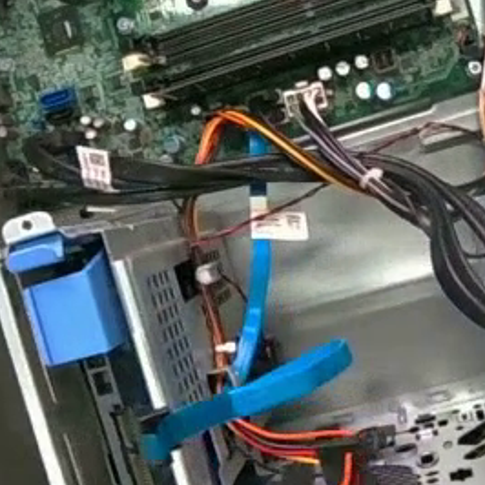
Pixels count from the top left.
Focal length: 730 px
From this photo, how wide is the small blue latch at [68, 285]?
Options: 5.2 centimetres | 2.7 centimetres

2.7 centimetres

Give me the depth of the small blue latch at [68, 285].
Options: 22.6 centimetres | 6.3 centimetres | 11.9 centimetres | 43.0 centimetres

22.6 centimetres

The small blue latch at [68, 285] length?
Options: 4.0 centimetres | 19.1 centimetres | 1.8 centimetres | 8.7 centimetres

4.0 centimetres

